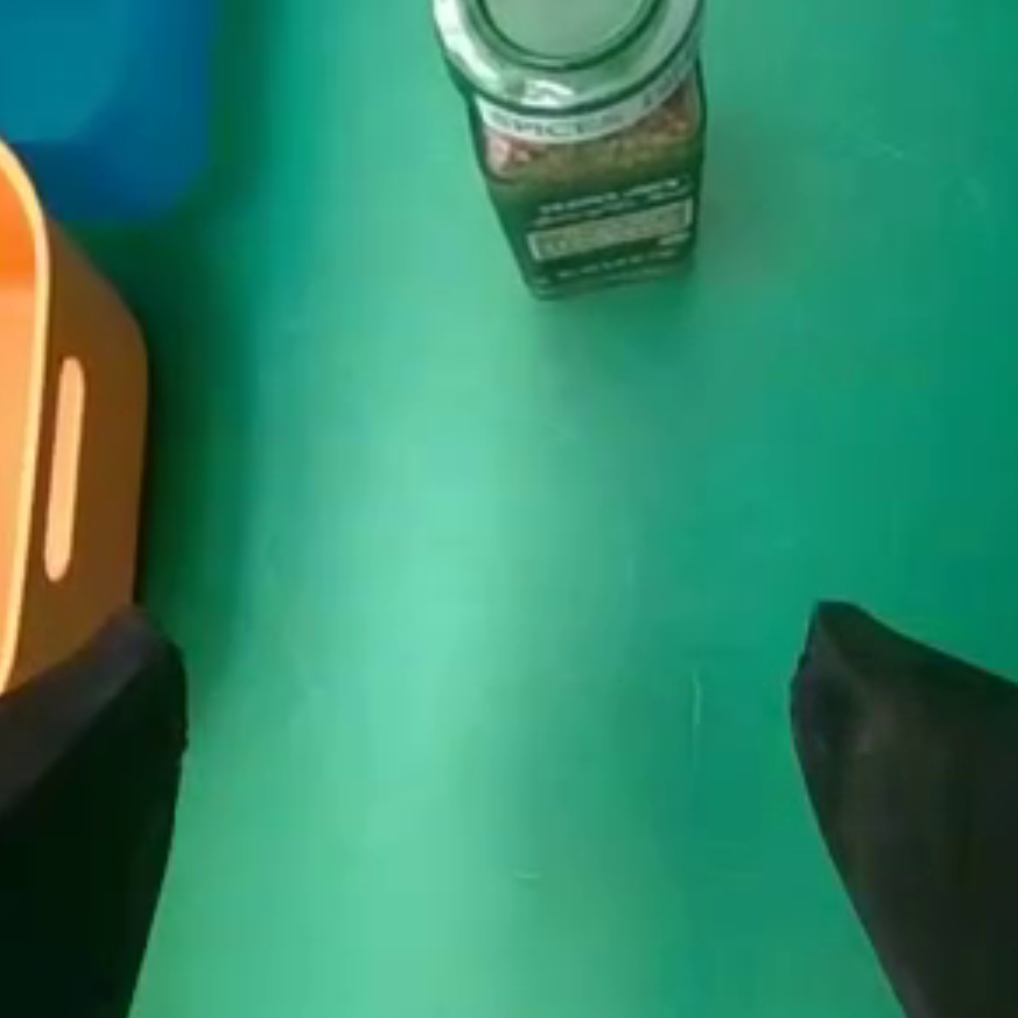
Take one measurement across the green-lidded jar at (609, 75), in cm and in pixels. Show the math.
Physical size: about 4.1 cm
Endpoints: (457, 79), (702, 73)
Size in the image = sqrt((702 - 457)^2 + (79 - 73)^2) = 245 px
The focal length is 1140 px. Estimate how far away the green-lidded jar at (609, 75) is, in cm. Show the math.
Depth = focal length * physical size / size in the image = 1140 * 4.1 / 245 = 19.1 cm
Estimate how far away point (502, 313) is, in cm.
29.1
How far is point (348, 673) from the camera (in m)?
0.29
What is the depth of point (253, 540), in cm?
29.9
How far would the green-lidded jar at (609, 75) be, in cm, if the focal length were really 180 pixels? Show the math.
Depth = focal length * physical size / size in the image = 180 * 4.1 / 245 = 3.0 cm
